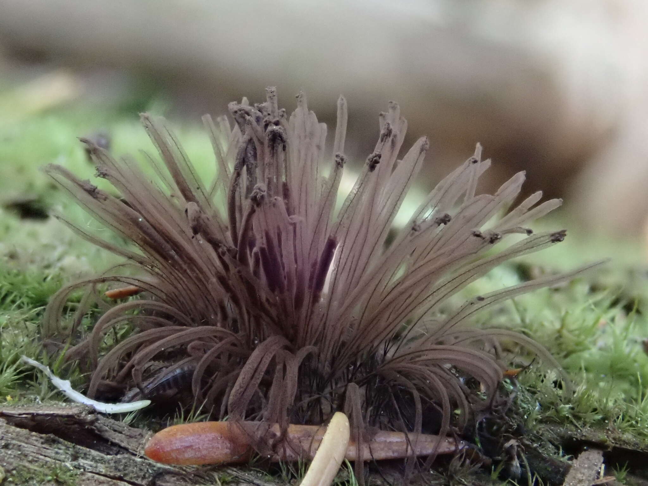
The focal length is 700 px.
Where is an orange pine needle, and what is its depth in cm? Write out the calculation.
Position in the image: (294, 445)
Edges: (146, 445), (463, 445)
Apparent span = 463 - 146 = 317 px
Actual span: about 1.4 cm
Depth = focal length * actual span / apparent span = 700 * 1.4 / 317 = 3.1 cm
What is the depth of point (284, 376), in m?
0.034
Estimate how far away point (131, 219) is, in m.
0.036
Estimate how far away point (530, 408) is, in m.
0.039
